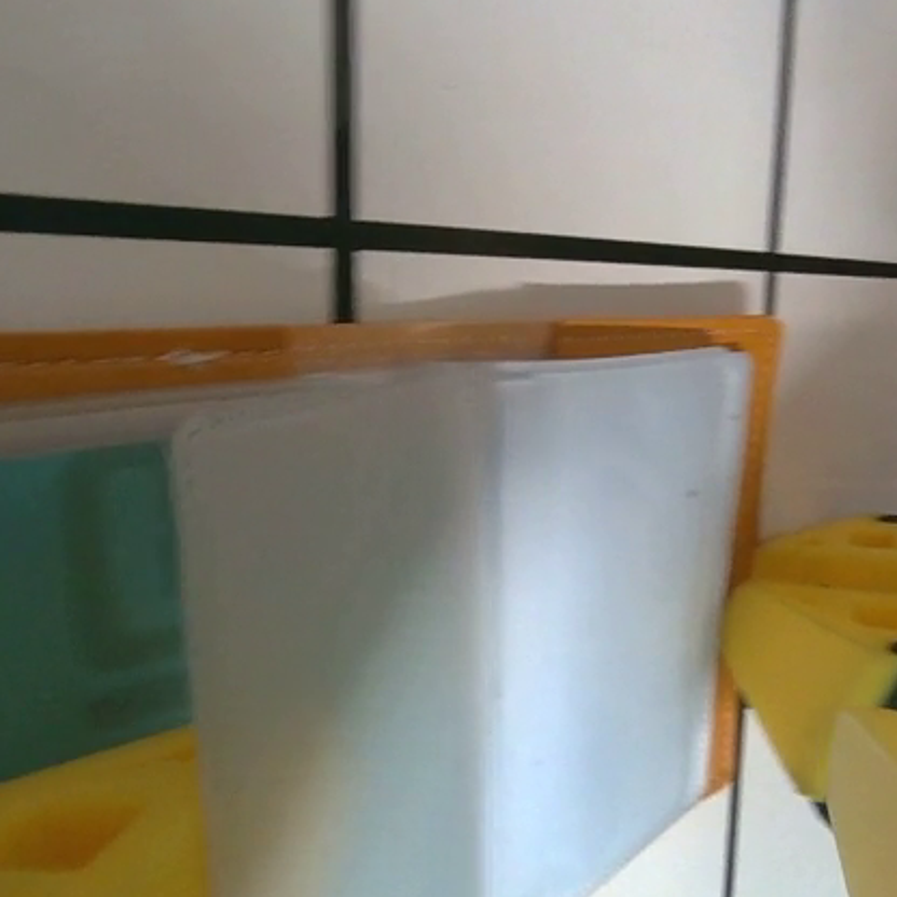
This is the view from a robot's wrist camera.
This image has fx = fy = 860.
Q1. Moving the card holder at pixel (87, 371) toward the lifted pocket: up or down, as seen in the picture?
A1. Down.

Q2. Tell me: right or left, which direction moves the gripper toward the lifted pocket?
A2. Left.

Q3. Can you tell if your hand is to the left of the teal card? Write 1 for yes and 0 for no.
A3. 0

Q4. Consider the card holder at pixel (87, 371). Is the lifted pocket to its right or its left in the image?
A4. Right.

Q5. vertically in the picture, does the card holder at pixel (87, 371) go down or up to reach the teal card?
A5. Down.

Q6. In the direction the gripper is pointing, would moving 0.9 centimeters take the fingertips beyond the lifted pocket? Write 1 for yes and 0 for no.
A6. 0

